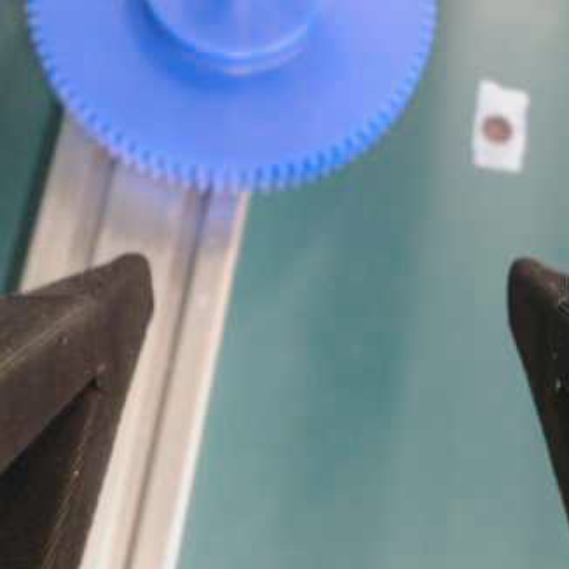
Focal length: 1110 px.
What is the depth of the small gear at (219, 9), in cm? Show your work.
Physical span ~ 12.1 cm
Edge pixels: (27, 9), (435, 9)
Apparent span = 435 - 27 = 408 px
Distance = focal length * physical span / apparent span = 1110 * 12.1 / 408 = 32.9 cm
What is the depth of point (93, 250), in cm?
34.5
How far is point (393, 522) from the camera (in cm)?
33.9
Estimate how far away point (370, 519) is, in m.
0.339
